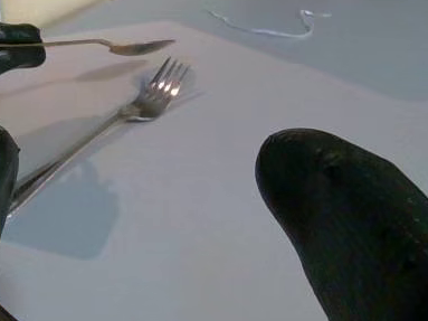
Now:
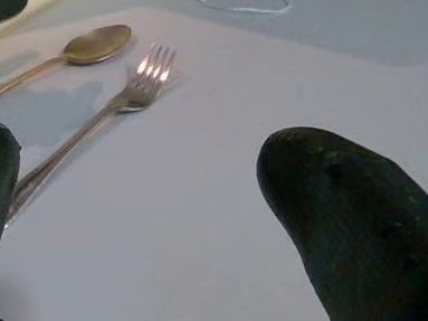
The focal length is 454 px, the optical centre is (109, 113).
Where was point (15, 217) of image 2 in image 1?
[18, 208]
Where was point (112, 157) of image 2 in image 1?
[114, 163]
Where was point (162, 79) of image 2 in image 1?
[173, 92]
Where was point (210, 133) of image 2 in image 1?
[212, 150]
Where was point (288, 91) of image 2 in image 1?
[295, 116]
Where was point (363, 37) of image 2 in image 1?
[379, 70]
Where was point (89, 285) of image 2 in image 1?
[76, 281]
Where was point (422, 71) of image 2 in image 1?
out of view
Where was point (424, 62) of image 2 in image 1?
out of view
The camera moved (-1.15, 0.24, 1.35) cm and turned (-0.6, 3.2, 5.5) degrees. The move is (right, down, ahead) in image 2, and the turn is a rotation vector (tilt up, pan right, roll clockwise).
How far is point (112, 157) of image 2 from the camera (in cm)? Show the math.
Match in image 1: (114, 163)
Lens distortion: small
Corrected for the turn = (114, 163) rotated by (0.6, -3.2, -5.5) degrees = (93, 159)
Parallax in x = 93 − 112 = -19 px
Pixels from centre = 93 − 109 = -16 px
Depth = (focal length × move right − pixels from centre × move ahead) ÷ parallax = (454 × (-1.15) − (-16) × 1.35) ÷ (-19) = (-522.1 − (-21.6)) ÷ (-19) = -500.5 ÷ (-19) = 26.3 cm
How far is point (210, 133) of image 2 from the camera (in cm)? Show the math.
Match in image 1: (212, 150)
Lens distortion: small
Corrected for the turn = (212, 150) rotated by (0.6, -3.2, -5.5) degrees = (188, 136)
Parallax in x = 188 − 210 = -22 px
Pixels from centre = 188 − 109 = 79 px
Depth = (focal length × move right − pixels from centre × move ahead) ÷ parallax = (454 × (-1.15) − 79 × 1.35) ÷ (-22) = (-522.1 − 106.65) ÷ (-22) = -628.75 ÷ (-22) = 28.6 cm
